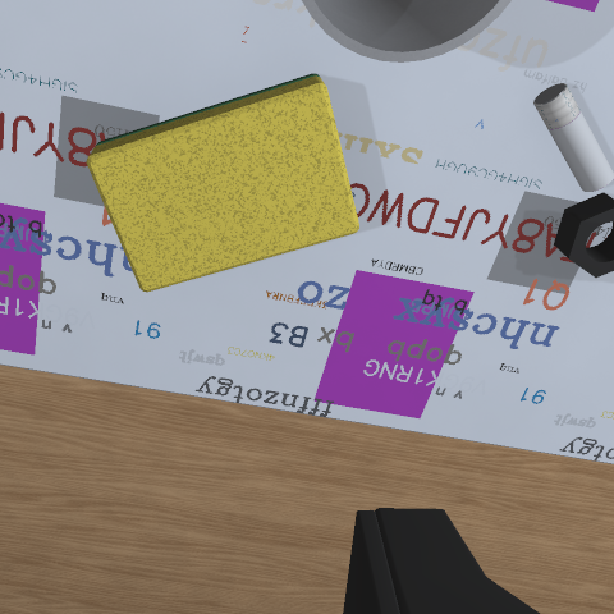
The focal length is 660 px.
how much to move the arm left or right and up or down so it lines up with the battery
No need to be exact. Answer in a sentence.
Lining up the fingers on the battery means moving them 0.17 metres right and 0.00 metres up.
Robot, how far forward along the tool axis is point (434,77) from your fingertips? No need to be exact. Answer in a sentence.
Measured along the approach axis, the fingertips are short of point (434,77) by 0.24 metres.
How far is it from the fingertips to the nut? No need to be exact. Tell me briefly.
Straight-line range from the fingertips to the nut: 0.31 metres.
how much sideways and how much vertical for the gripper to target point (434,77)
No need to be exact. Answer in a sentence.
Getting the TCP in line with point (434,77) takes 0.11 metres right and 0.03 metres up.
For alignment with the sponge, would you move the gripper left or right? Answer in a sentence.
Relative to my fingers, the sponge is on my right.
